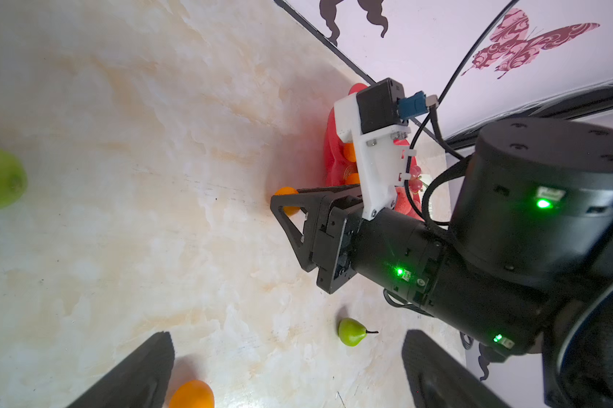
Q: which way to nudge the arm for the orange @ (x=191, y=406), left or right
A: left
Q: How far away from the viewer does the green pear @ (x=353, y=332) sit in centimetres? Number only.
A: 30.6
Q: how much further forward from the gripper tips to the orange @ (x=191, y=406)
(in centimetres) Number only.
A: 3.6
Q: how far is the green pear @ (x=353, y=332) off the gripper centerline, left or right in centimetres?
A: 8.7 to the right
Q: Does the robot need to move its hand up or down, as its camera sees things, to point at the orange @ (x=191, y=406)?
A: down
